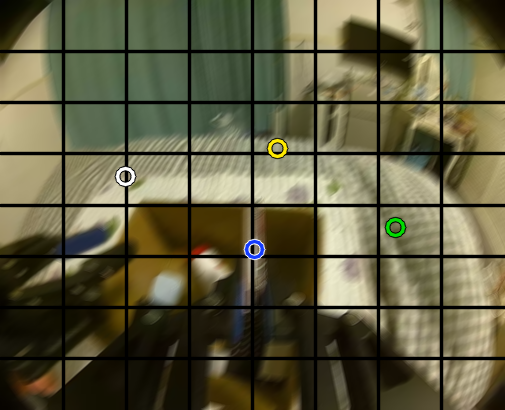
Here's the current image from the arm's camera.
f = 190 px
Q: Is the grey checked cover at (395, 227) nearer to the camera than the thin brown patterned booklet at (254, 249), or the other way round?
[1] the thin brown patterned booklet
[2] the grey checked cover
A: 1
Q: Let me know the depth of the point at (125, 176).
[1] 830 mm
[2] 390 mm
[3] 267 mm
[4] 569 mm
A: 2
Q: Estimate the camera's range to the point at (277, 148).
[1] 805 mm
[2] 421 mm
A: 2
